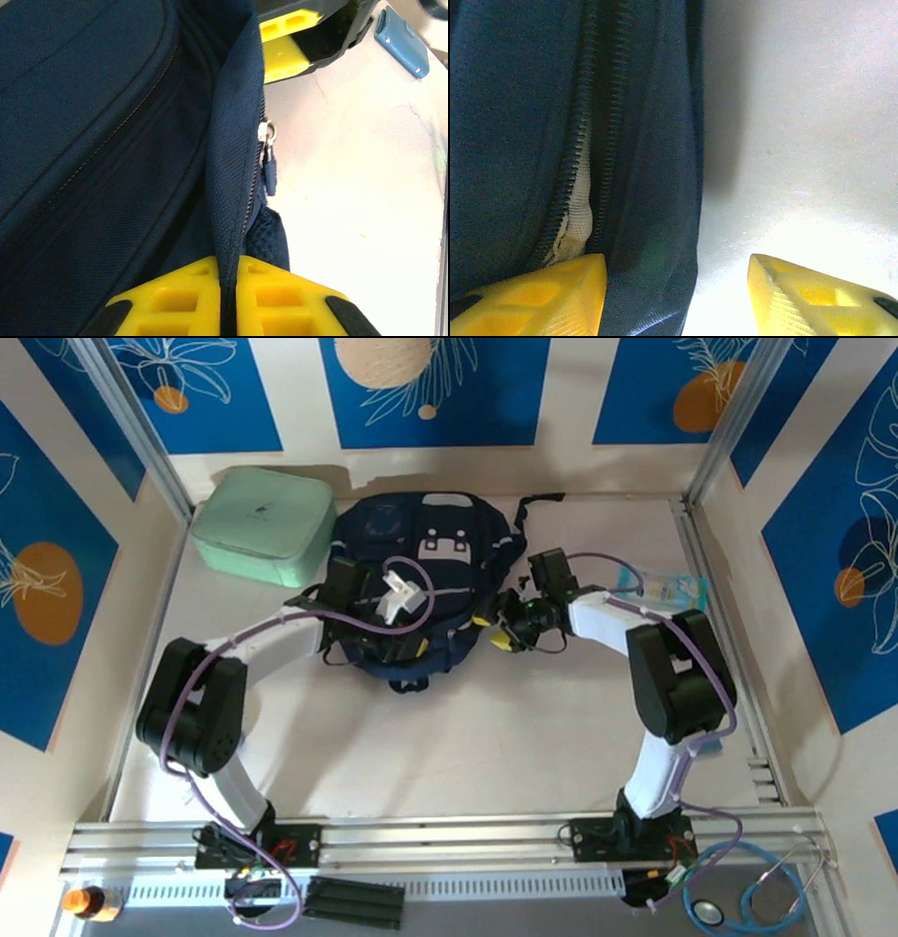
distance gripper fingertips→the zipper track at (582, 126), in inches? Approx. 2.2 inches
